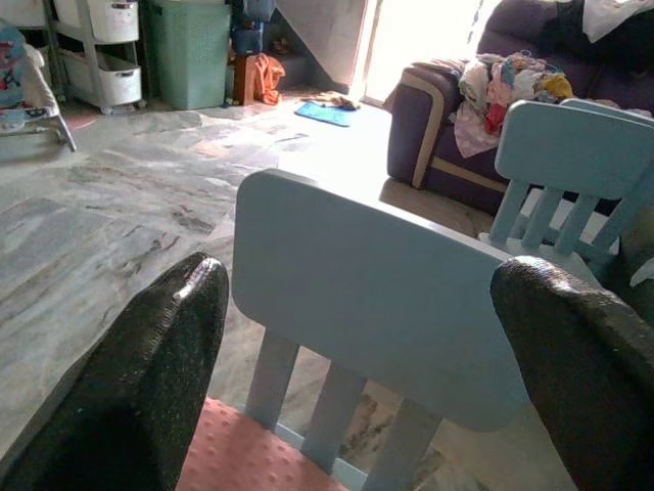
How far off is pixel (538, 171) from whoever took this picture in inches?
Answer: 40.4in
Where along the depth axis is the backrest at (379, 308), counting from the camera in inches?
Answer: 17.2in
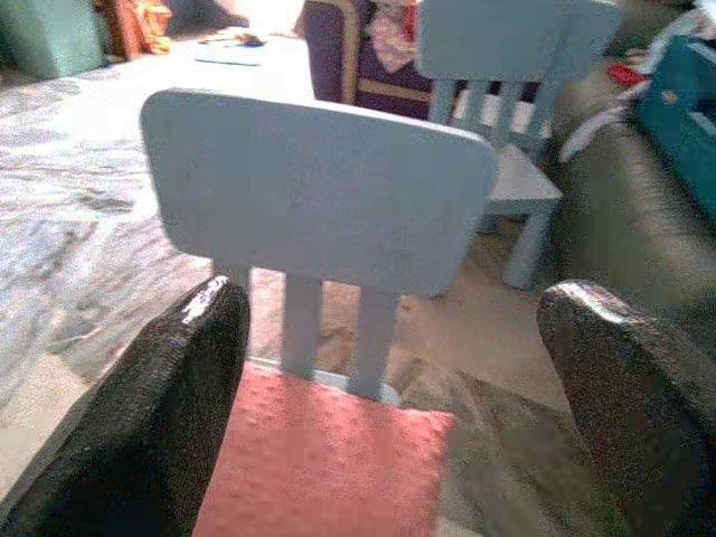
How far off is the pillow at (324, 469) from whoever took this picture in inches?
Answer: 17.6in
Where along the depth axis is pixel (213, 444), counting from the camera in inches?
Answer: 3.3in
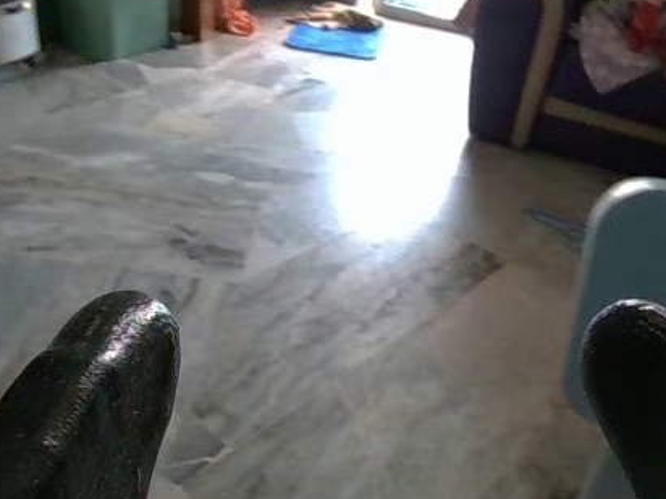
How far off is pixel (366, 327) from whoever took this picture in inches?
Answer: 49.3in
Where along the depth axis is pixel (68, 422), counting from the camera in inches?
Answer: 2.6in
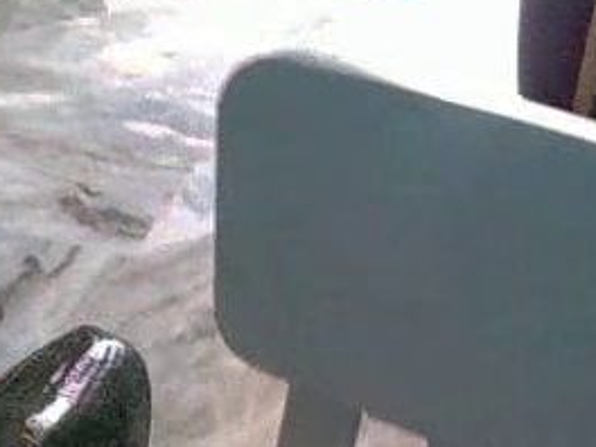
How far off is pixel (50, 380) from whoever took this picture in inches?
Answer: 3.4in
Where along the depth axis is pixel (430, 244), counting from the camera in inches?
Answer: 18.7in
